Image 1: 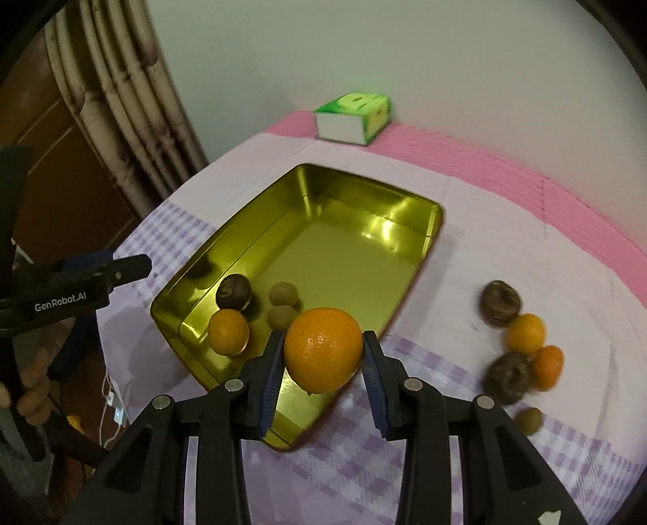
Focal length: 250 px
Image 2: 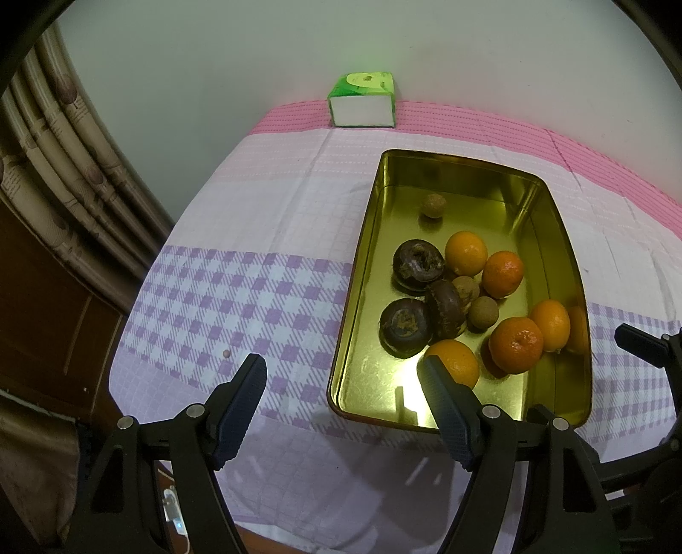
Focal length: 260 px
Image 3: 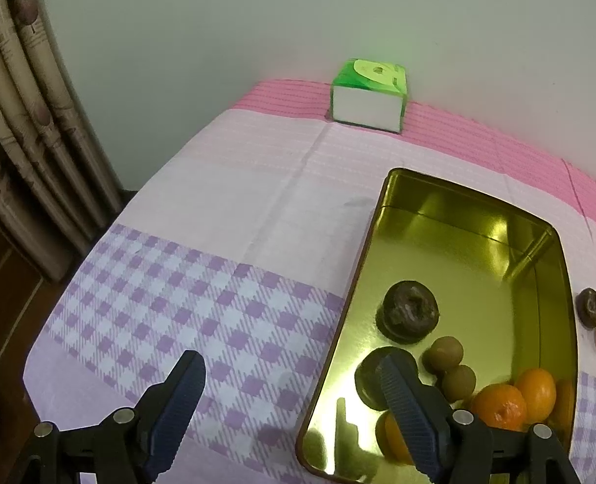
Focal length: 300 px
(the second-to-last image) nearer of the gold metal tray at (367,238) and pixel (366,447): Pixel (366,447).
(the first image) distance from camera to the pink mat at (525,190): 26.5 cm.
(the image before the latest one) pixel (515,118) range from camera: 33.5 cm.
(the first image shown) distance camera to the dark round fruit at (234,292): 20.9 cm.
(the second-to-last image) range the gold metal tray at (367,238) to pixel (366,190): 10.2 cm.
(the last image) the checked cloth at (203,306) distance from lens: 21.6 cm.
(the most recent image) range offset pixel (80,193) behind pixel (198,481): 66.1 cm.
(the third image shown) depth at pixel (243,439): 15.6 cm.
